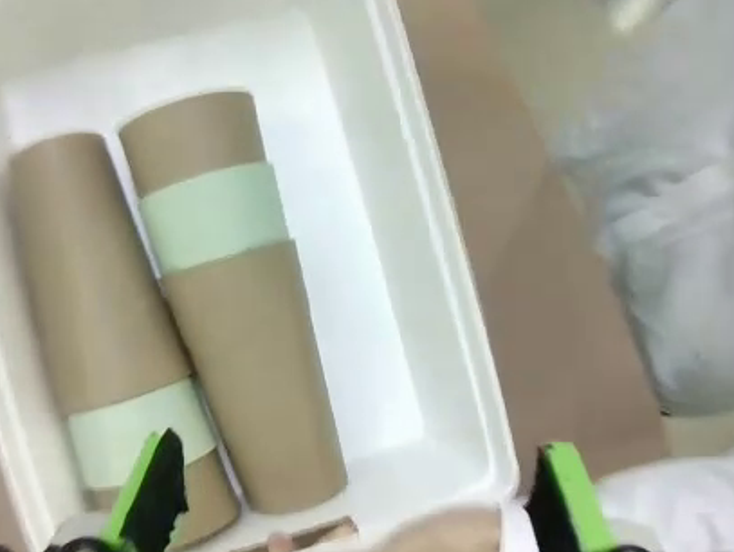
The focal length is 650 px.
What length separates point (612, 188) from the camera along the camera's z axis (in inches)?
27.92

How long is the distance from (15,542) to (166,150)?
35.3 centimetres

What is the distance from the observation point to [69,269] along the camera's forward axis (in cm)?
28.9

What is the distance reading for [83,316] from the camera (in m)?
0.290

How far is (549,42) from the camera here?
1.937 meters

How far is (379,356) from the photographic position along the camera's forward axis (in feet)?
1.315

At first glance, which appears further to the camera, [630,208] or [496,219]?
[630,208]

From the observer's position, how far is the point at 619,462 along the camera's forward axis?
53.1 centimetres

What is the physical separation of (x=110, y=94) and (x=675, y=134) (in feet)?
1.708

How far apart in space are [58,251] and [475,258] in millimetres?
384

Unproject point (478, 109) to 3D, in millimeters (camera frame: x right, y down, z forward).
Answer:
(117, -170, 645)

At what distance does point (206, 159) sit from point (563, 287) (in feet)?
1.287

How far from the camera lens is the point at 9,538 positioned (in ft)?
1.407

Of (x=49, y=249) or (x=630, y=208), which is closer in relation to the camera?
(x=49, y=249)

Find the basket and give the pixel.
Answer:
[440, 390]

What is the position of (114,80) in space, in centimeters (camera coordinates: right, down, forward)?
(-14.8, -11.5, 35.0)

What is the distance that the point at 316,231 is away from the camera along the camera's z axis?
393 mm

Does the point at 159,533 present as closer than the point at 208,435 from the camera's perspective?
Yes
